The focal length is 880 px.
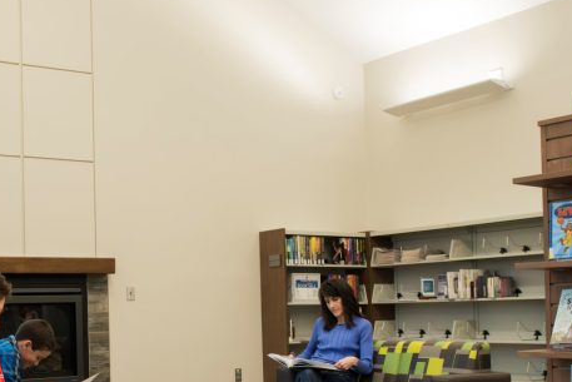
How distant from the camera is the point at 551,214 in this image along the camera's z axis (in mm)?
3464

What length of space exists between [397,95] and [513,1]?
4.78 feet

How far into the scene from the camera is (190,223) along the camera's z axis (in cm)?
766

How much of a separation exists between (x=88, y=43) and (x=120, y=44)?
32 centimetres

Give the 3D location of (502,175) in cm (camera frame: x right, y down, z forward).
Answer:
(178, -11, 770)

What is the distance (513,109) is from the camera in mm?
7706

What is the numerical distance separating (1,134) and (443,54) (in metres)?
3.98

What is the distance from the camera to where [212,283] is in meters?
7.71

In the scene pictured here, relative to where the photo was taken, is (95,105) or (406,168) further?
(406,168)

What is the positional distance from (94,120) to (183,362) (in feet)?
7.09

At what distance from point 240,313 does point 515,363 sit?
233 centimetres

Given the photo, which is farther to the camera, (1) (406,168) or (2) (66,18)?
(1) (406,168)

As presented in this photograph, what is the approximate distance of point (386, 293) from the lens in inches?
329

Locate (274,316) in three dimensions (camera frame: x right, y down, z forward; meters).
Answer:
(-0.10, 1.11, 7.80)

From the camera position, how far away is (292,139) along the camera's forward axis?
8463 mm

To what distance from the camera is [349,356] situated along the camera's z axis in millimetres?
5666

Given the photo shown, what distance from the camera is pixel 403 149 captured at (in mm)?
8595

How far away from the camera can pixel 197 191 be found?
775 cm

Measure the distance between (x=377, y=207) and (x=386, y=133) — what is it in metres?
0.71

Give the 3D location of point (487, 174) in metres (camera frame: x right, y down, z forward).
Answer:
(1.69, -0.12, 7.82)
